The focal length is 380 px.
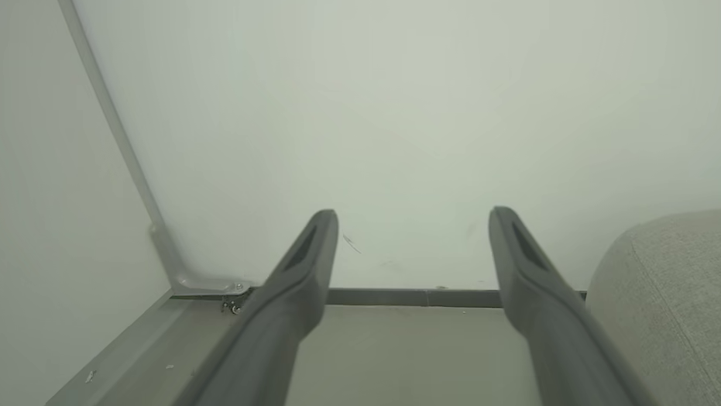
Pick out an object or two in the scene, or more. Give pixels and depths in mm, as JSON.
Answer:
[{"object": "seat", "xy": [709, 294], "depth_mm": 293}]

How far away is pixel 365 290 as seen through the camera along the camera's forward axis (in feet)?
2.98

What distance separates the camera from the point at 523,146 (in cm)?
65.5

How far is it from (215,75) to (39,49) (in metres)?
0.34

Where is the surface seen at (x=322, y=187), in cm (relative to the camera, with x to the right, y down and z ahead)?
(-7.7, -3.4, 82.2)

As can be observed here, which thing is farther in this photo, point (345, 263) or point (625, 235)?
point (345, 263)

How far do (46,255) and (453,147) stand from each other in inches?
31.26

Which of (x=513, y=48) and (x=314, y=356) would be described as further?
(x=314, y=356)

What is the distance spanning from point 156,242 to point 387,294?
0.59 m

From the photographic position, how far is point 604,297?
1.388ft

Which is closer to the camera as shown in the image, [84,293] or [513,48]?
[513,48]

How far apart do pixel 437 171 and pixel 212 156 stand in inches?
19.35

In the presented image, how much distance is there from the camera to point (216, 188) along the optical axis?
91.3 cm

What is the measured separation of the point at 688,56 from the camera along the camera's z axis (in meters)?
0.52

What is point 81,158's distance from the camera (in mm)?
854

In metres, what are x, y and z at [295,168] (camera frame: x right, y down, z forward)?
(-0.133, -0.072, 0.824)

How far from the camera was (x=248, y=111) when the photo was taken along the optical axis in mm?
804

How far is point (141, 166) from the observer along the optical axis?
3.146ft
